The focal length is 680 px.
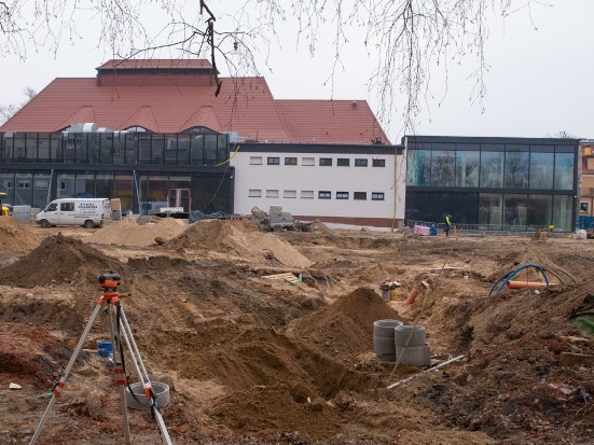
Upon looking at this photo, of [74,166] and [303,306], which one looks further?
[74,166]

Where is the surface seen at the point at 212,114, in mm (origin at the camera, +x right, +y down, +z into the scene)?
(-6637, -8489, 53721)

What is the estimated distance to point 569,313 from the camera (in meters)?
9.72

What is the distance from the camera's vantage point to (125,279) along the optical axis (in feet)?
49.8

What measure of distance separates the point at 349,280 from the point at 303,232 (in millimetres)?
18860

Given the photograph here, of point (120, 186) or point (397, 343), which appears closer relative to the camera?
point (397, 343)

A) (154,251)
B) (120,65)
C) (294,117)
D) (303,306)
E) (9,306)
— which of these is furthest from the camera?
(294,117)

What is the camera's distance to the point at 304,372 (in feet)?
34.0

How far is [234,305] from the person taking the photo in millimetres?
14913

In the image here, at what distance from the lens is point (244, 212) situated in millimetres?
49559

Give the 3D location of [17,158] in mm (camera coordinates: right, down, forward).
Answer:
(-20761, -4736, 50026)

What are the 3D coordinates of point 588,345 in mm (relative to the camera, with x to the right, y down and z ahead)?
(3634, 1538, 8677)

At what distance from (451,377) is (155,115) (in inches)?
1904

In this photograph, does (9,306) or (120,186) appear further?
(120,186)

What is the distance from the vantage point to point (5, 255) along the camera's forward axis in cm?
2054

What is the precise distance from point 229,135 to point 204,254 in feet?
73.9

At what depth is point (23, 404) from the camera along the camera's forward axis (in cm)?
699

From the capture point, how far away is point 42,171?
163 ft

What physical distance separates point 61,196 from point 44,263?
36005mm

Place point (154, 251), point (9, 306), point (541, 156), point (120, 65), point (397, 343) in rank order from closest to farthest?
point (120, 65) → point (397, 343) → point (9, 306) → point (154, 251) → point (541, 156)

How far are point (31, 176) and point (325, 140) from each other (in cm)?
2234

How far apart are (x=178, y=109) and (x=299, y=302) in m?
41.2

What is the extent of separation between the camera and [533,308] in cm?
1083
